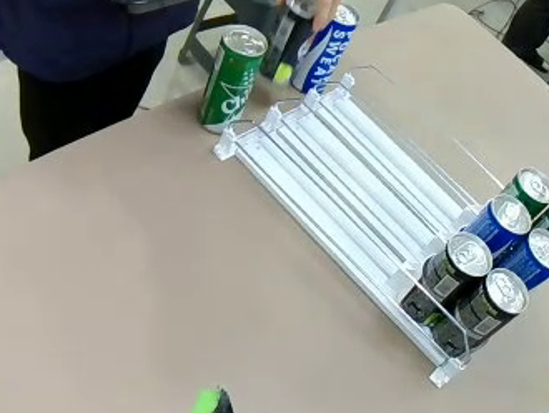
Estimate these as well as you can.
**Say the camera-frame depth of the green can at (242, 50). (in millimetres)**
Roughly 624mm.

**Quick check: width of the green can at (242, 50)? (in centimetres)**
Roughly 4.9cm.

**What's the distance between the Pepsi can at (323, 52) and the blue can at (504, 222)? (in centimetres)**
Roughly 33.1cm.

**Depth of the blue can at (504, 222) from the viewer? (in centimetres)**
Roughly 61.5cm.

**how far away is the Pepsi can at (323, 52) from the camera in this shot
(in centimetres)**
Roughly 76.3cm.

